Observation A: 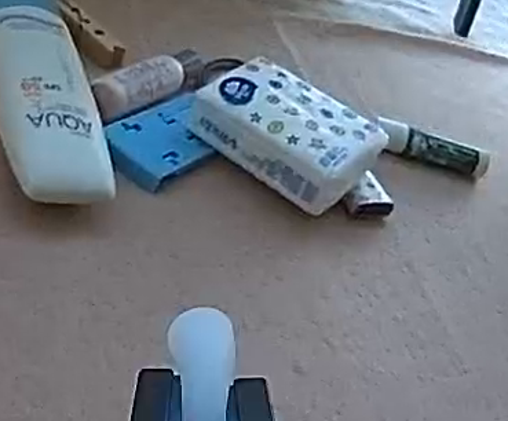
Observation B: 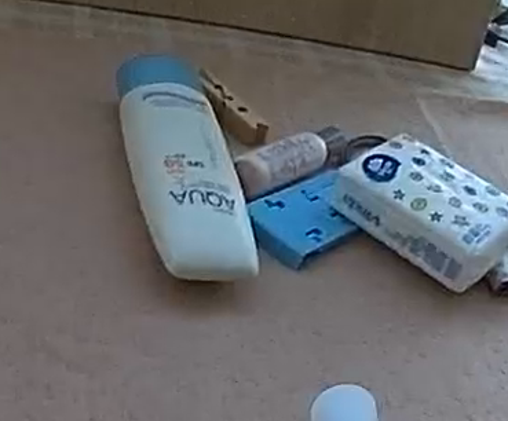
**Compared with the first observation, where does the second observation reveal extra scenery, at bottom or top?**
Top.

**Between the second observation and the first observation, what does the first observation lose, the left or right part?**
Left.

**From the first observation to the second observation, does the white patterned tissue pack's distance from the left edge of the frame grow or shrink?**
Grow.

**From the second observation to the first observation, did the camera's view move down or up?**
Down.

